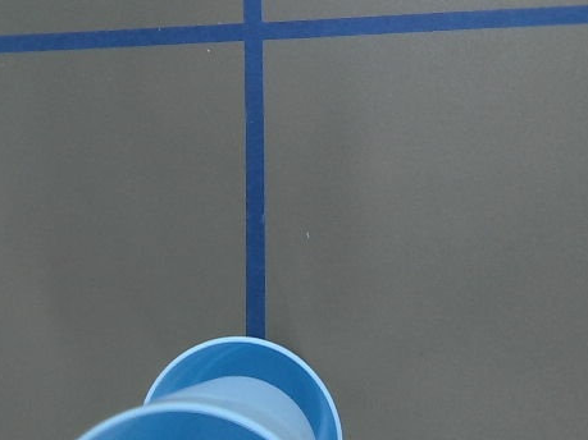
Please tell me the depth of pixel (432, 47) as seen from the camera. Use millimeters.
313mm.
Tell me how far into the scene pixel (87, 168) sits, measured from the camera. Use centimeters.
31.6cm.
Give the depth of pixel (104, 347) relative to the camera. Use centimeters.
30.7cm.
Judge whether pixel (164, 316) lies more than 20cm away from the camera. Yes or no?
Yes.
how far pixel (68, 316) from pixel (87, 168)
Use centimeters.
8.0cm.
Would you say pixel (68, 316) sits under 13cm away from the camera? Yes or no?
No.
